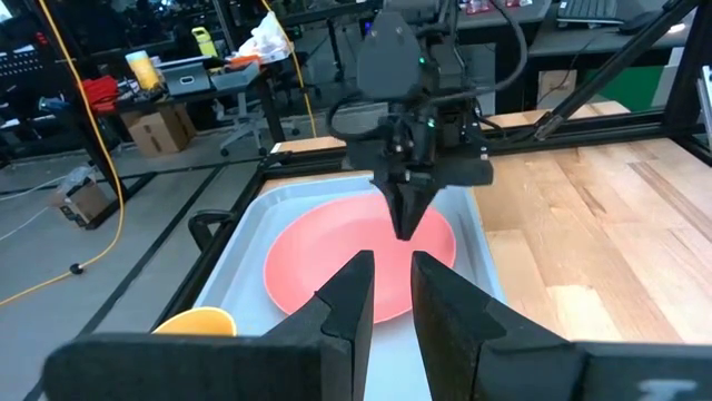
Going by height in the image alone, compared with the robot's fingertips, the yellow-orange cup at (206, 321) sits lower.
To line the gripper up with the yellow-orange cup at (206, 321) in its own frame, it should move 13.9 cm to the left and 14.0 cm down.
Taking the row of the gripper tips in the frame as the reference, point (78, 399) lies below it.
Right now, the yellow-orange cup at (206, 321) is 25.0 cm from the gripper tips.
